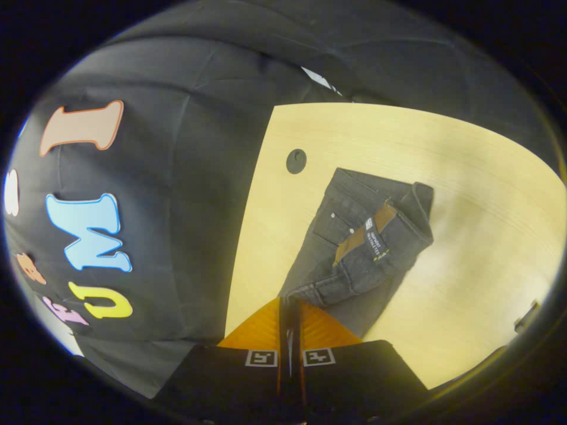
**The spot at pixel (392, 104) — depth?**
From the viewpoint of this photo, the spot at pixel (392, 104) is 43.3cm away.

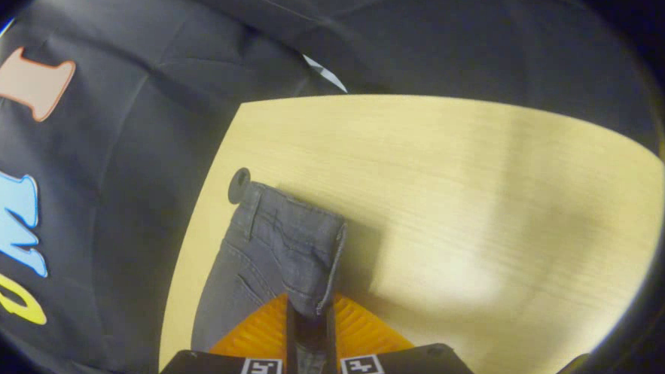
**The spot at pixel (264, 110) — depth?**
From the viewpoint of this photo, the spot at pixel (264, 110) is 35.7cm away.

